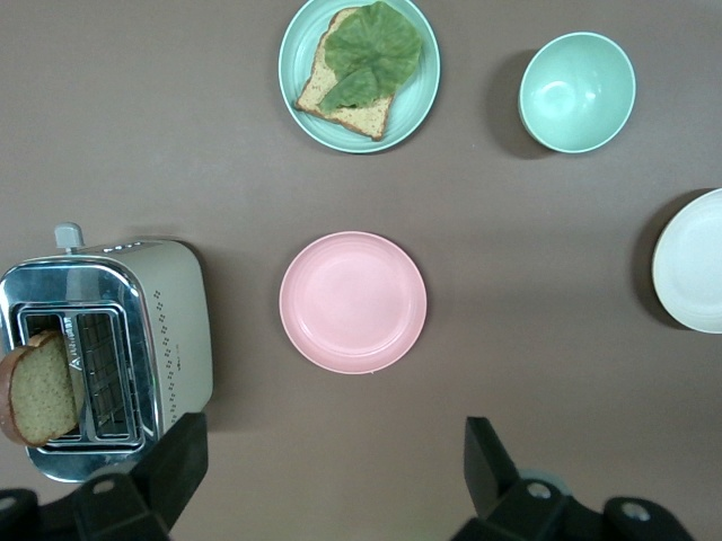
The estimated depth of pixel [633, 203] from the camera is fifty-eight centimetres.
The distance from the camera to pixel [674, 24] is fifty-four centimetres.
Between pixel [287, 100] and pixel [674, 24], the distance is forty-nine centimetres.
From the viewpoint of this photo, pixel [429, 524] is sixty-seven centimetres away.
